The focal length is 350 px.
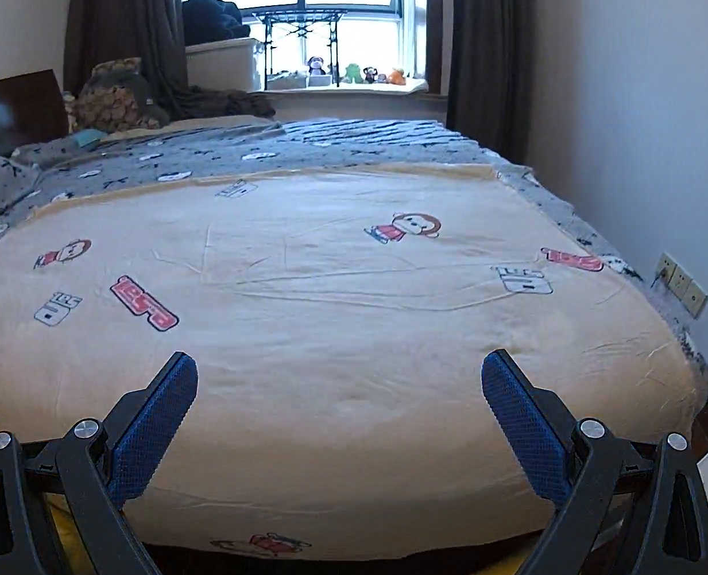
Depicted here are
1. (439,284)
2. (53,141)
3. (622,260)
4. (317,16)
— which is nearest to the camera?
(439,284)

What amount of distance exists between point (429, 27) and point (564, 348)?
1.837 metres

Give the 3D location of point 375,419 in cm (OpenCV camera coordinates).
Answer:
(1.7, 10.2, 26.0)

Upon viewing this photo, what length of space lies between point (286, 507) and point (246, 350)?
5.80 inches

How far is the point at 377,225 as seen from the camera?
1.747 ft

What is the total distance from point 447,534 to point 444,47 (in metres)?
1.964

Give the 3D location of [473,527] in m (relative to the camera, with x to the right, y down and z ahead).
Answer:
(0.110, 0.220, 0.255)

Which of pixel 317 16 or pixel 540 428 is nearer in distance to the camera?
pixel 540 428

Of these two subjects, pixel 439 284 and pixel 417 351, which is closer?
pixel 417 351

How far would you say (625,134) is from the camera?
98.2 centimetres

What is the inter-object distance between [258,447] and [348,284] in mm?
215

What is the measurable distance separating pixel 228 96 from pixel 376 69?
1.184 meters

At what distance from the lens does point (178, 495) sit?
23.0 cm

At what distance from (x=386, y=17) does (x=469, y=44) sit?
0.939m

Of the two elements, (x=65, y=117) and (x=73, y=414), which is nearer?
(x=73, y=414)

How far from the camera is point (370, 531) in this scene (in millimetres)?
256

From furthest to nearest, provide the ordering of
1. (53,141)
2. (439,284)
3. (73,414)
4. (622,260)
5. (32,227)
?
(53,141) → (32,227) → (622,260) → (439,284) → (73,414)

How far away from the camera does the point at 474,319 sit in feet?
1.143

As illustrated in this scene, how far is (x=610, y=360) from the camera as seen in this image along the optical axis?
0.284 m

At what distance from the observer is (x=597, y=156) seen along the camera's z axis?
118.0 cm

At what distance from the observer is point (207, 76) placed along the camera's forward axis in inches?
59.74

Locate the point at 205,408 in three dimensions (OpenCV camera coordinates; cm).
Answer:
(-11.8, 10.1, 25.8)

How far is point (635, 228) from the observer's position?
3.361 feet
